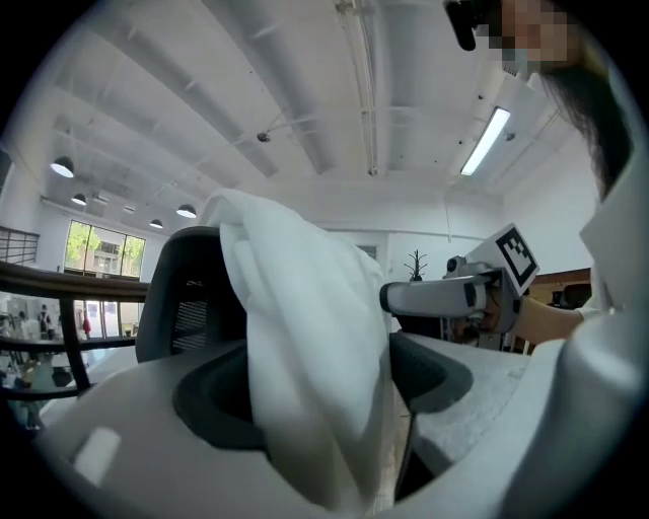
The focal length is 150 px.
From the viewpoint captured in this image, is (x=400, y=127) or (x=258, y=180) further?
(x=258, y=180)

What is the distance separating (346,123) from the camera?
6.395 feet

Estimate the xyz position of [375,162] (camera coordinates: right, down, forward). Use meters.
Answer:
(0.936, -1.870, 2.546)

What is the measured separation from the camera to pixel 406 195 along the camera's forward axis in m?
2.704

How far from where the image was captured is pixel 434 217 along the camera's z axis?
2522 mm

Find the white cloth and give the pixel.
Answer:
[304,336]

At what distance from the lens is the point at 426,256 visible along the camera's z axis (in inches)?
100.91

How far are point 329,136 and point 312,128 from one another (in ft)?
1.048

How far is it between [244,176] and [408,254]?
452.9 centimetres

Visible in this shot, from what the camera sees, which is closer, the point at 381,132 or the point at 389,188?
the point at 381,132

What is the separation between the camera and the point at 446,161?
2.100m

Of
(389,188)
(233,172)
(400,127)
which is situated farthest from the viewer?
(233,172)

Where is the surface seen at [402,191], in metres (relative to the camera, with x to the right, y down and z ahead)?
(1.515, -1.402, 2.732)

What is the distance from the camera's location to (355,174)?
3.034m

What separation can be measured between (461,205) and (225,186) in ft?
19.449

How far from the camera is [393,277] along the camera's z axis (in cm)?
279.7

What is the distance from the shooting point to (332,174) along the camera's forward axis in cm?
318.4

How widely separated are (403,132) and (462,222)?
6.547 feet
